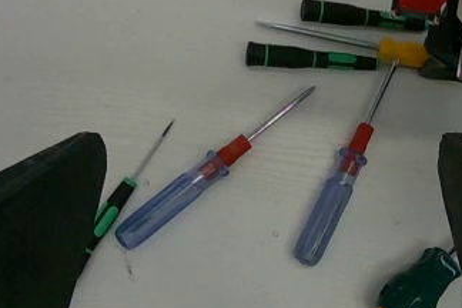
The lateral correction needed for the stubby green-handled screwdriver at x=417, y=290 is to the right.
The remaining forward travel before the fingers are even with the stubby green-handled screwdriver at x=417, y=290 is 3.8 centimetres.
